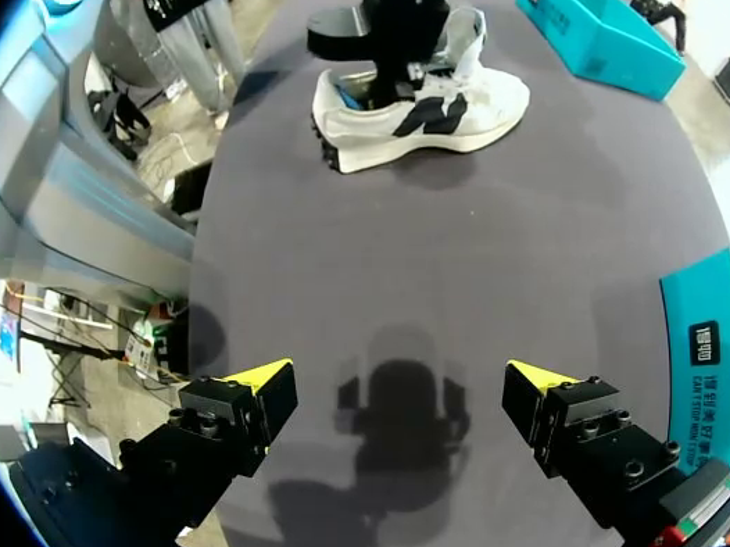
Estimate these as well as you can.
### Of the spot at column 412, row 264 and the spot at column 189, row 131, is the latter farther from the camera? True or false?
true

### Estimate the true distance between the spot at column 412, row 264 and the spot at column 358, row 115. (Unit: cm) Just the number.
16.8

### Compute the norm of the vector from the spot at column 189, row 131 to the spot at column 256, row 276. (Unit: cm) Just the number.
184.0

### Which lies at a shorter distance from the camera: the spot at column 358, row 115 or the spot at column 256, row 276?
spot at column 358, row 115

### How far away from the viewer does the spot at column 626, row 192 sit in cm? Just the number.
28.8

